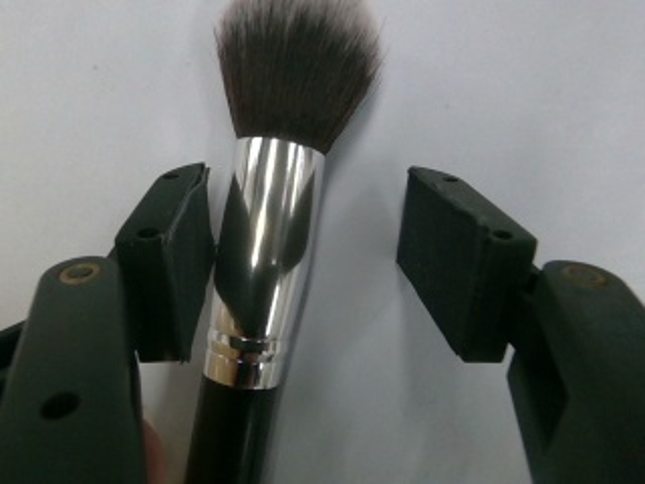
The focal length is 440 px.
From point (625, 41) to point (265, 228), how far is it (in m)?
0.104

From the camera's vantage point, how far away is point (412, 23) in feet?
0.366

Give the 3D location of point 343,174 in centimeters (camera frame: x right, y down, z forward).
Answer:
(0.5, -1.7, 10.8)

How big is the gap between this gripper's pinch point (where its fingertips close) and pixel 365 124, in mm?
29

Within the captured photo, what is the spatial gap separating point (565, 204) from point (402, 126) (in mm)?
45

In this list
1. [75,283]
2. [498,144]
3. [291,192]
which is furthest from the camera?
[498,144]

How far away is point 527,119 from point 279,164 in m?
0.066

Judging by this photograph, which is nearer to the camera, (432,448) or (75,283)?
(75,283)

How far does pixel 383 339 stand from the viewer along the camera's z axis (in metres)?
0.107

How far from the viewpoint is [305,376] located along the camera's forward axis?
105 mm

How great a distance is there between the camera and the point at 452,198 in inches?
3.14

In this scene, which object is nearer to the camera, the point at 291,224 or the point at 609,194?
the point at 291,224

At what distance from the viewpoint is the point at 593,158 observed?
114mm

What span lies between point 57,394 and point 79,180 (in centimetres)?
7.3

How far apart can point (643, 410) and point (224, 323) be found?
67mm

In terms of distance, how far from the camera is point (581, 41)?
0.116 metres

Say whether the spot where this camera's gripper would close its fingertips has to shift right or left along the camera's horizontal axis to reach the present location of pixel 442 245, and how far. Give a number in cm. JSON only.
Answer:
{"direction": "right", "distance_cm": 2.7}

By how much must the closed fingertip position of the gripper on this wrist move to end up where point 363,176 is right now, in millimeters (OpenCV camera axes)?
(15, -11, 1)

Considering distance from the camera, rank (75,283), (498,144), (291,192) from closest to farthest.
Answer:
(75,283)
(291,192)
(498,144)

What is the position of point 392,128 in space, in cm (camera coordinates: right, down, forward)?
(1.7, -2.8, 11.0)

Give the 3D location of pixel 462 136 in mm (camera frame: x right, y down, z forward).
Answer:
(34, -26, 111)

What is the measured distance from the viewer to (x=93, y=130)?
10.4 centimetres

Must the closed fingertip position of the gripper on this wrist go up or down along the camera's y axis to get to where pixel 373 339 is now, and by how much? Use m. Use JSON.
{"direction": "down", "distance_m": 0.028}

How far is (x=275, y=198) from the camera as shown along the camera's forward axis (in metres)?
0.089

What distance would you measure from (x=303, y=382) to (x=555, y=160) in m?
0.083

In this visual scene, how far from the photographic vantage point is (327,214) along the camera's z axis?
0.107 metres

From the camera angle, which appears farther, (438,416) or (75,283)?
(438,416)
